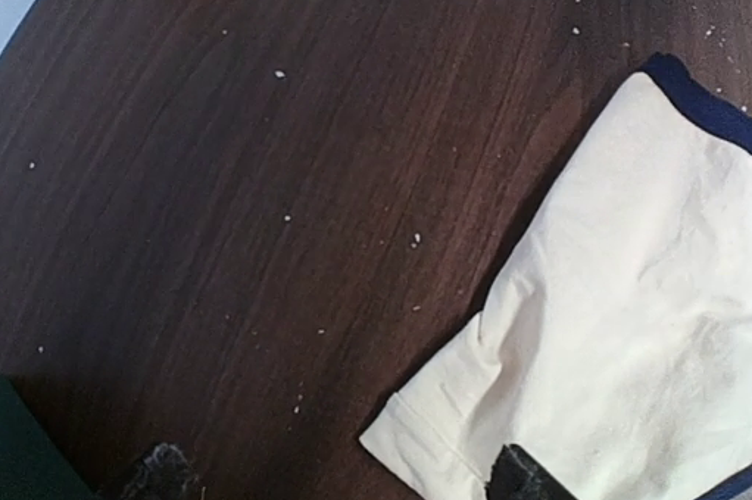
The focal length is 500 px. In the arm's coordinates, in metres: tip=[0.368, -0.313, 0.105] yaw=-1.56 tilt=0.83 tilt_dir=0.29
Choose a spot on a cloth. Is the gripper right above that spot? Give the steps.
Cloth: at (620, 355)
Going straight down, the gripper lands at: (400, 442)
Gap right in the picture ~ 0.081 m
Gap up in the picture ~ 0.025 m
Picture right, in the arm's axes = (cos(yaw), sin(yaw)) = (cos(-1.56), sin(-1.56)) = (0.011, -1.000)
Picture up, in the arm's axes = (-sin(yaw), cos(yaw)) = (1.000, 0.011)
Move = gap right * picture right + gap up * picture up = 0.081 * (0.011, -1.000) + 0.025 * (1.000, 0.011) = (0.026, -0.081) m
Goal = tip + move = (0.368, -0.313) + (0.026, -0.081) = (0.394, -0.394) m
Length of the move = sqrt(0.026**2 + (-0.081)**2) = 0.085 m
Lined up (within 0.02 m)? 0.085 >= 0.02, so no
